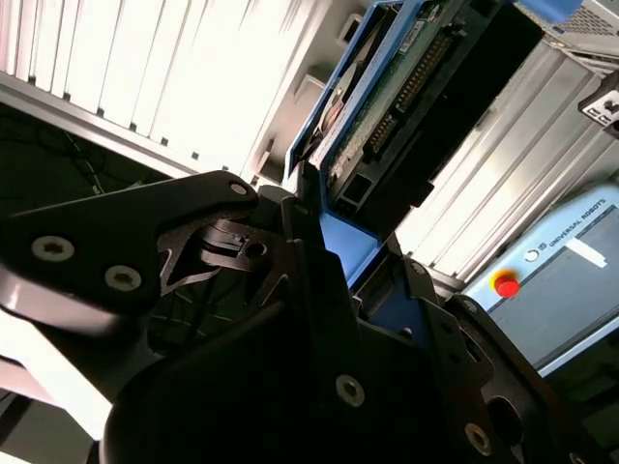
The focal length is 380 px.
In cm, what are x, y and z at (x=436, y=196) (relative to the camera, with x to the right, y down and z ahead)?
(16.7, -4.4, 49.8)

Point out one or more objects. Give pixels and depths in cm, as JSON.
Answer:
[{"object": "red button", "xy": [504, 285], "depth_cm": 50.2}, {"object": "disk", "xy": [387, 86], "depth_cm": 12.8}]

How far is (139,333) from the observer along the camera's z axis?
69 millimetres

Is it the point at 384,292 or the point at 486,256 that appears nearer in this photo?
the point at 384,292

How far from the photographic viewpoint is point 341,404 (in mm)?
63

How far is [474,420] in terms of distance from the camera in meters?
0.074

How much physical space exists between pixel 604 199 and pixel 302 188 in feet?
1.576

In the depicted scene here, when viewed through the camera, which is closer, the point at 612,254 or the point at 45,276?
the point at 45,276

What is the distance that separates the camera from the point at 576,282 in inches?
20.42

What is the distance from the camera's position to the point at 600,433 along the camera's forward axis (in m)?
1.907

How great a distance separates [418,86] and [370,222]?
4.6 cm

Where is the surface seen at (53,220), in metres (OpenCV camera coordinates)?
(-0.048, -0.002, 0.072)

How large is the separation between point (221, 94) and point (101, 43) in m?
0.138

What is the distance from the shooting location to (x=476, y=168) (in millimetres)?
476

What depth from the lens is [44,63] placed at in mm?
425

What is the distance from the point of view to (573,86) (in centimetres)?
42.4

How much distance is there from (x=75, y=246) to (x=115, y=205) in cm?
1.5

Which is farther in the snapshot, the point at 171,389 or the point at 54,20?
the point at 54,20
